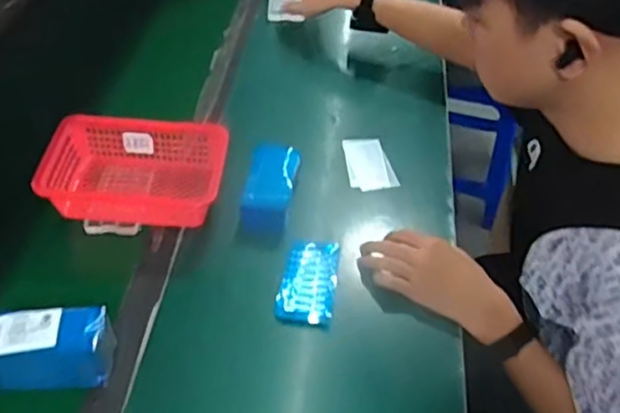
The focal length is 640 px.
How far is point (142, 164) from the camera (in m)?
0.786
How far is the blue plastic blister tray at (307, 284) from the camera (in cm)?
75.5
